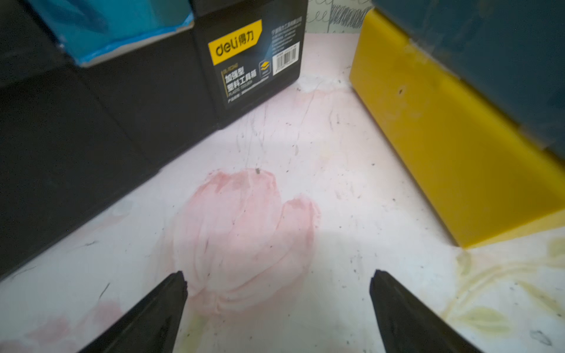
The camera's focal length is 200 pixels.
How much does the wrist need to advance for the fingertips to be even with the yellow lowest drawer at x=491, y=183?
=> 4cm.
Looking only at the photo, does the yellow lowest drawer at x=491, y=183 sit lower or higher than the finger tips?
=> Higher.
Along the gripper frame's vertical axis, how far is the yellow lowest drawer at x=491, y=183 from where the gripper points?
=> Up 3cm.
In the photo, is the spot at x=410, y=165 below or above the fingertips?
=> Above.
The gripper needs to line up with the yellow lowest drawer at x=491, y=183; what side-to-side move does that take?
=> Right 12cm.
